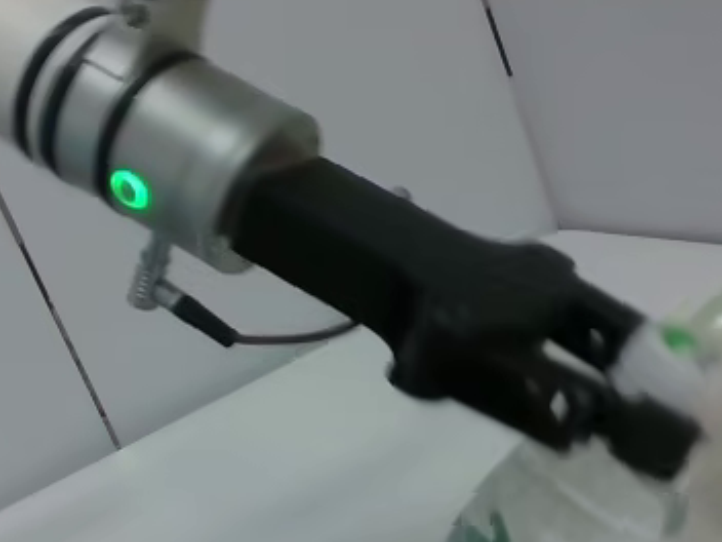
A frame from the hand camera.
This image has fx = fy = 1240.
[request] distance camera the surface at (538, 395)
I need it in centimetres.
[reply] 35.8 cm
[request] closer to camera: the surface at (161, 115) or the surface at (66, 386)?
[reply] The surface at (161, 115)
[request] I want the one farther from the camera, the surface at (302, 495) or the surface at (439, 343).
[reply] The surface at (302, 495)
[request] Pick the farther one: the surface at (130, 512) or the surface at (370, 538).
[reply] The surface at (130, 512)
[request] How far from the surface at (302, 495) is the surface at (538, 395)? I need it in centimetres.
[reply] 38.1 cm
